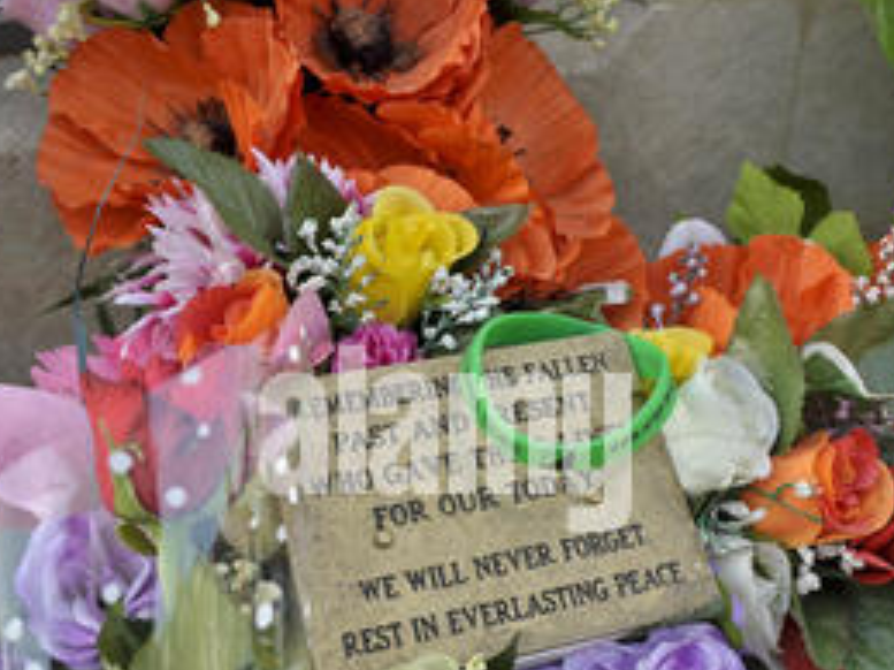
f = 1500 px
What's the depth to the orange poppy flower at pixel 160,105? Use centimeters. I'd estimate 52.4 centimeters.
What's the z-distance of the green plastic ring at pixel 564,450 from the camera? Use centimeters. The green plastic ring at pixel 564,450 sits about 45.8 centimeters away.
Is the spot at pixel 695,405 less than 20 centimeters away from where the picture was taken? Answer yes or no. no
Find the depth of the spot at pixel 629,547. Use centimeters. The depth is 46.4 centimeters.
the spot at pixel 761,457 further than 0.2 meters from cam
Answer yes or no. yes
